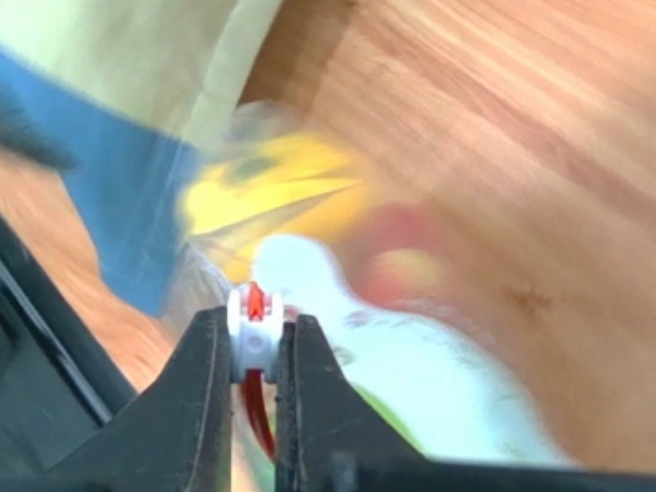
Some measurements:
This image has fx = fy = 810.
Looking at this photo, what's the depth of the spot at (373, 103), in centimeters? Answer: 44.3 cm
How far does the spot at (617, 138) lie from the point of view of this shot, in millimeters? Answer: 381 mm
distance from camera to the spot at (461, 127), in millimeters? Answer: 418 mm
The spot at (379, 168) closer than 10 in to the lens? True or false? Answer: false
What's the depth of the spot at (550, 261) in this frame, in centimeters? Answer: 39.1 cm
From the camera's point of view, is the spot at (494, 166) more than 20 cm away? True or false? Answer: true
